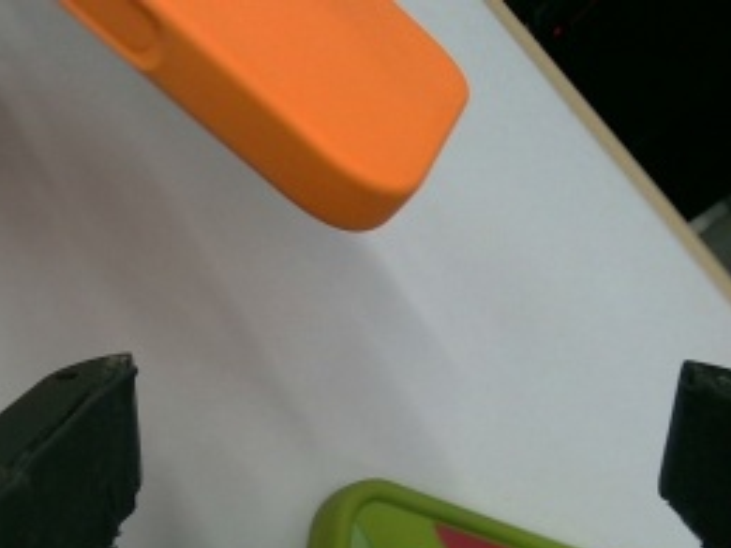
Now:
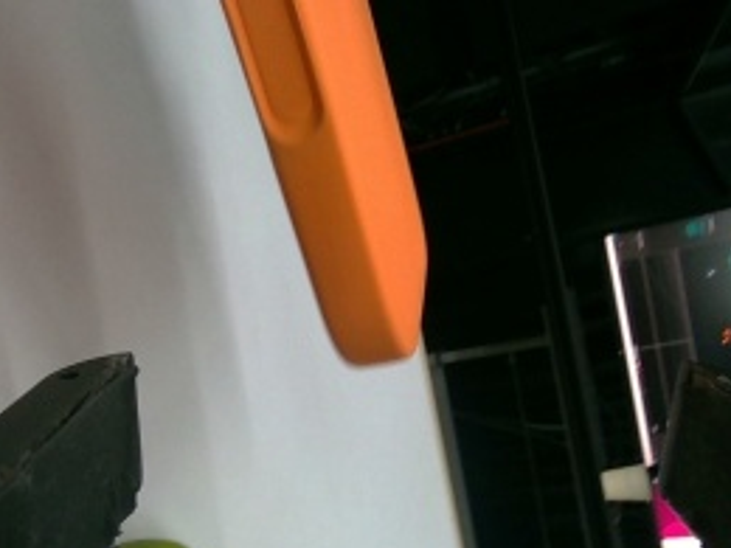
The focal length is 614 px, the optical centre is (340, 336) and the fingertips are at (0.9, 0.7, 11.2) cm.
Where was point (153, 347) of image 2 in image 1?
[302, 320]
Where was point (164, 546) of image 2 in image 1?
[363, 485]
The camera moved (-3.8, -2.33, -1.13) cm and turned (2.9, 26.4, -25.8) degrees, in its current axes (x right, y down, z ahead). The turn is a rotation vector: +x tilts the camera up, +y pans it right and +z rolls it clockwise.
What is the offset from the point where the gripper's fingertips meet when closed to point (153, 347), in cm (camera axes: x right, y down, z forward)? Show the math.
Same point in image 1: (302, 320)
Lens distortion: small
Corrected for the turn = (302, 320) rotated by (-2.9, -26.4, 25.8) degrees = (3, 264)
Parallax in x = 3 - 153 = -150 px
Pixels from centre = 3 - 340 = -337 px
Depth = (focal length × move right - pixels from centre × move ahead) / parallax = (614 × (-3.8) - (-337) × (-1.13)) / (-150) = (-2333.2 - 380.81) / (-150) = -2714.01 / (-150) = 18.1 cm
Right of the camera = (x - centre x) × depth / focal length = (153 - 340) × 18.1 / 614 = -5.5 cm
Down from the camera = (y - centre y) × depth / focal length = (347 - 336) × 18.1 / 614 = 0.3 cm
Offset = (right, down, depth) - fingertips = (-5.5, 0.3, 18.1) - (0.9, 0.7, 11.2) = (-6.4, -0.4, 6.9) cm
Between the fingers? no
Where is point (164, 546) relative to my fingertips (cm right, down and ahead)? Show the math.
Same point in image 1: (363, 485)
Lens distortion: small
Corrected for the turn = (363, 485) rotated by (-2.9, -26.4, 25.8) degrees = (-17, 463)
Parallax in x = -17 - 164 = -181 px
Pixels from centre = -17 - 340 = -357 px
Depth = (focal length × move right - pixels from centre × move ahead) / parallax = (614 × (-3.8) - (-357) × (-1.13)) / (-181) = (-2333.2 - 403.41) / (-181) = -2736.61 / (-181) = 15.1 cm
Right of the camera = (x - centre x) × depth / focal length = (164 - 340) × 15.1 / 614 = -4.3 cm
Down from the camera = (y - centre y) × depth / focal length = (546 - 336) × 15.1 / 614 = 5.2 cm
Offset = (right, down, depth) - fingertips = (-4.3, 5.2, 15.1) - (0.9, 0.7, 11.2) = (-5.2, 4.5, 3.9) cm
Between the fingers? no
